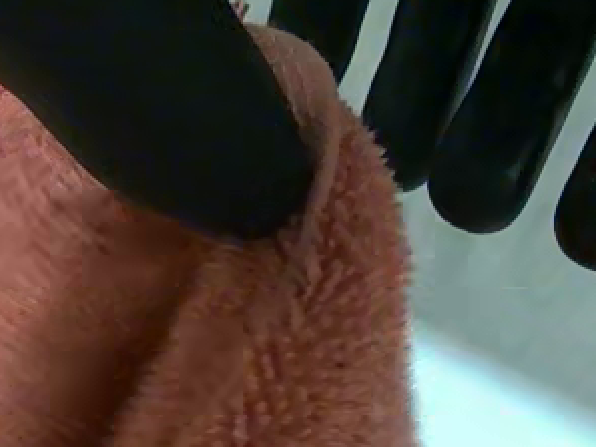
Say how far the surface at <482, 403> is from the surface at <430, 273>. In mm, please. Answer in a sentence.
The distance of the surface at <482, 403> from the surface at <430, 273> is about 150 mm.
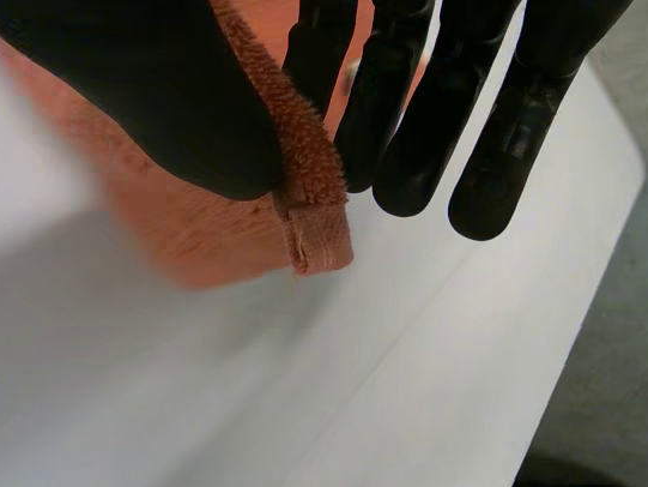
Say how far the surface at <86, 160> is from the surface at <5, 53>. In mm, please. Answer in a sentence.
The distance of the surface at <86, 160> from the surface at <5, 53> is about 52 mm.
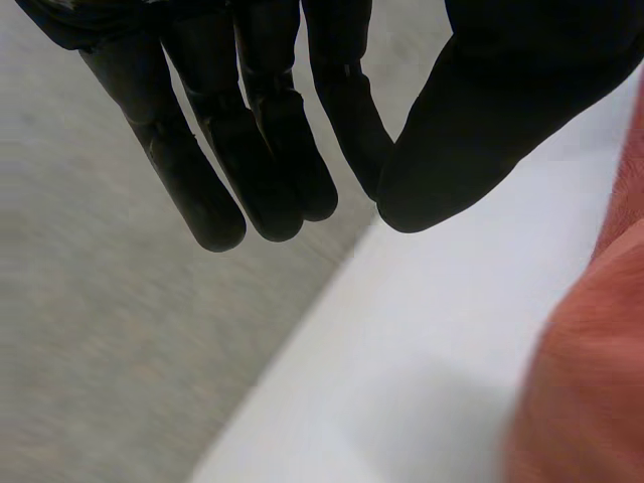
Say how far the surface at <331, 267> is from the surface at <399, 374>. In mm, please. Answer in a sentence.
The distance of the surface at <331, 267> from the surface at <399, 374> is about 310 mm.
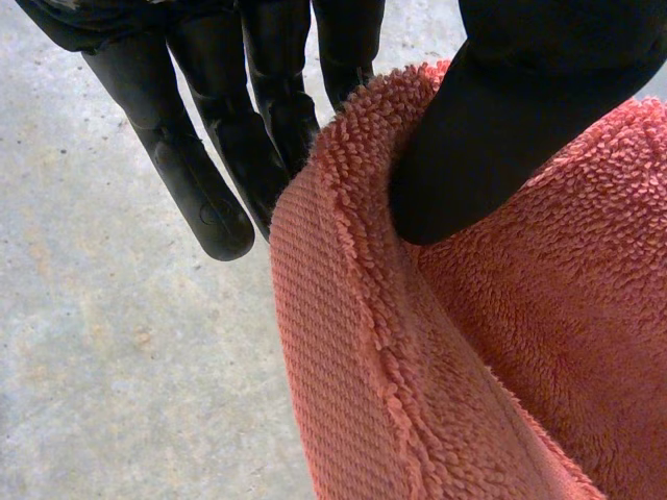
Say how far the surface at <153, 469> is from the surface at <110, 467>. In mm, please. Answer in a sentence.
The distance of the surface at <153, 469> from the surface at <110, 467> is about 59 mm.
